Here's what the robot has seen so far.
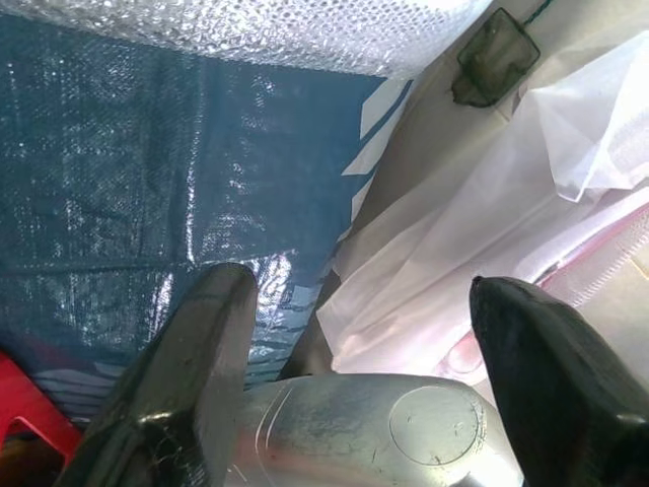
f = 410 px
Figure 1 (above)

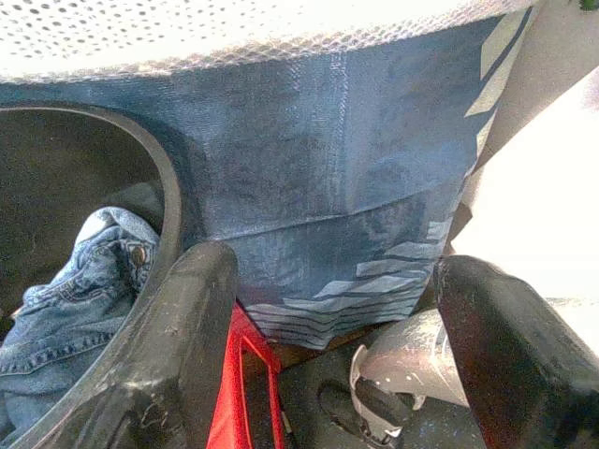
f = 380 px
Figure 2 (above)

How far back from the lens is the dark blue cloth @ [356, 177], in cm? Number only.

44.0

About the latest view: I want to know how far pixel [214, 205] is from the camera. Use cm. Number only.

41.1

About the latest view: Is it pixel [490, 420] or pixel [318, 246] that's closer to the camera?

pixel [490, 420]

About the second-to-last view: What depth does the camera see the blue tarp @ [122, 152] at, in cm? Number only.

31.6

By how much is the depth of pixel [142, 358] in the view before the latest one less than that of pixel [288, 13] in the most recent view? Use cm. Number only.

20.4

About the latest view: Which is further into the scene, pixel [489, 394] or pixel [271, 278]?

pixel [271, 278]

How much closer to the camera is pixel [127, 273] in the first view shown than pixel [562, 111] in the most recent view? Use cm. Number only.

7.5

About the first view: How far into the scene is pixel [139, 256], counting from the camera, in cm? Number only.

39.6

